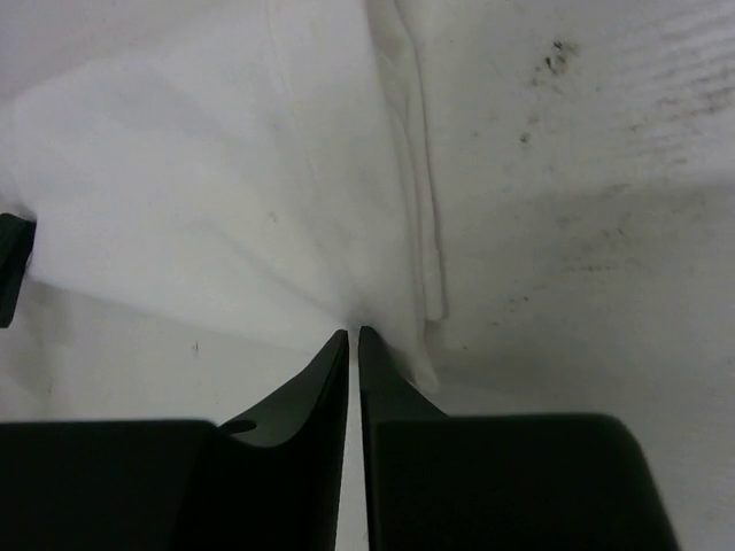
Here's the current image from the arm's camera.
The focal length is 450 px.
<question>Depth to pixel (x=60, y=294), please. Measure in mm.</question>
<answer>Roughly 333 millimetres.</answer>
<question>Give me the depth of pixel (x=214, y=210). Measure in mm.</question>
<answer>Roughly 191 millimetres.</answer>
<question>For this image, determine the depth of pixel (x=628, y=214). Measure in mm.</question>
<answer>Roughly 99 millimetres.</answer>
